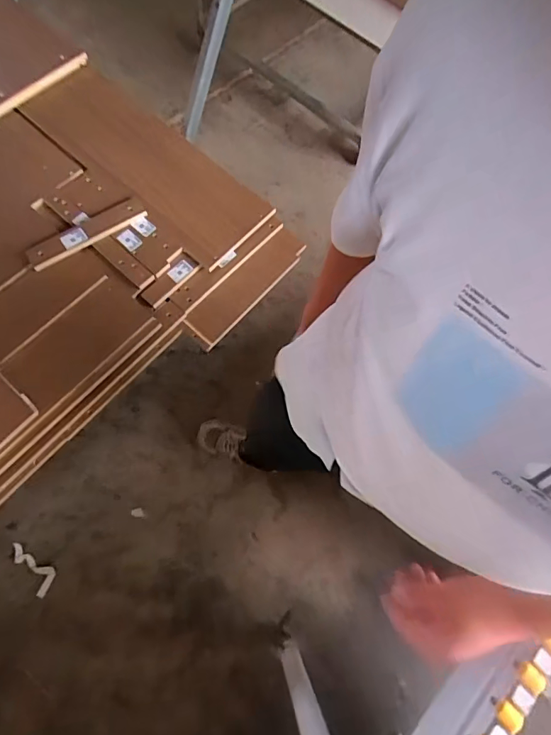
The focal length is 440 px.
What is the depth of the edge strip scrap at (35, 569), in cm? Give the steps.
Endpoints: (12, 545), (56, 576)
Real size: about 15.5 cm
Size in pixels = sqrt((56 - 12)^2 + (576 - 545)^2) = 54 px
Distance from the camera = focal length * real size / size in pixels = 440 * 15.5 / 54 = 126.3 cm
